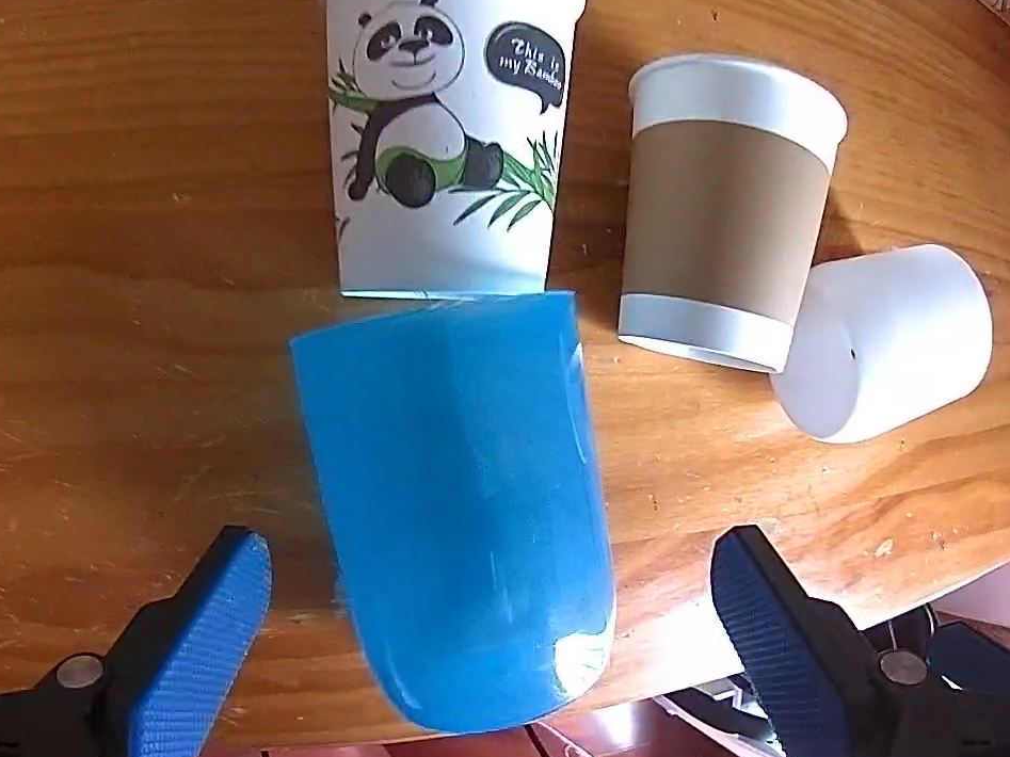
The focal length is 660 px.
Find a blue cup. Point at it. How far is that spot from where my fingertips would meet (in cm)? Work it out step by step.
Where the fingertips would meet: at (481, 530), depth ≈ 13.1 cm
Blue cup: at (451, 512), depth ≈ 13.0 cm
Ahead = object depth - fingertip depth = 13.0 - 13.1 = -0.1 cm
Right of the fingertips ≈ -0.6 cm
Down from the fingertips ≈ -0.4 cm
Straight-line distance = sqrt(ahead^2 + right^2 + down^2) = sqrt((-0.1)^2 + (-0.6)^2 + (-0.4)^2) = 0.7 cm
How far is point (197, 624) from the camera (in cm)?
8.5
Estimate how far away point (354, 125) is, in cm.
14.4
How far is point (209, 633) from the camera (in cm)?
8.9
